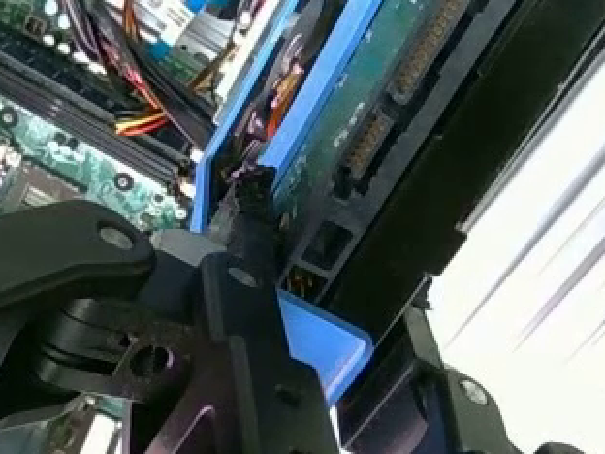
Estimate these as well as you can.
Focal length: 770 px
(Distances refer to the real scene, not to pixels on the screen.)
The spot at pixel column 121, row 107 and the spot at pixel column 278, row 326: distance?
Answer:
About 346 millimetres
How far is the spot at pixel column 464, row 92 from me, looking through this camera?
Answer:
About 122 millimetres
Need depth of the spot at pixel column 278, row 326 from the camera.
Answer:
About 104 millimetres
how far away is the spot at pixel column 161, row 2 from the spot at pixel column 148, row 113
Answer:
About 53 millimetres
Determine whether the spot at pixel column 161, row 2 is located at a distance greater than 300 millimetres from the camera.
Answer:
Yep
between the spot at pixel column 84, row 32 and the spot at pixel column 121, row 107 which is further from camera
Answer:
The spot at pixel column 121, row 107
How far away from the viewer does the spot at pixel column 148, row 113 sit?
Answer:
About 379 millimetres
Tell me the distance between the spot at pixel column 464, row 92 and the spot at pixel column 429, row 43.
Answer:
About 9 millimetres
